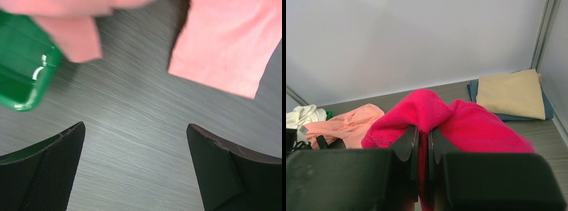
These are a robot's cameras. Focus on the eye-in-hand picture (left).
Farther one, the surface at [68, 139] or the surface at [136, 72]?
the surface at [136, 72]
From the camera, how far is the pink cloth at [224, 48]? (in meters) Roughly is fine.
0.29 m
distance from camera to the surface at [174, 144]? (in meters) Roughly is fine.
0.32 m
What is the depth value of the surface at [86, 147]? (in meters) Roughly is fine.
0.28 m
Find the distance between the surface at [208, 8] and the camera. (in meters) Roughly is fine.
0.27 m
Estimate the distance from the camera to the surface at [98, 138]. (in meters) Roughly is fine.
0.28 m
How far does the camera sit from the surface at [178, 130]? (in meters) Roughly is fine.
0.31 m
